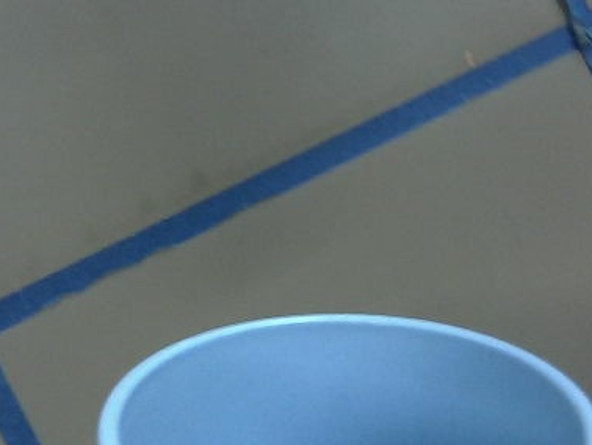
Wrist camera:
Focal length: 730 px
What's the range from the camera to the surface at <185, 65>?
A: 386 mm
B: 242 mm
B

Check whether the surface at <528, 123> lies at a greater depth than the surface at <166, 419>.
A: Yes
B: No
A

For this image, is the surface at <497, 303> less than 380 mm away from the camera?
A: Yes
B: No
A

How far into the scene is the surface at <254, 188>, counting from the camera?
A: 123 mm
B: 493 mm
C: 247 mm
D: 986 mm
C

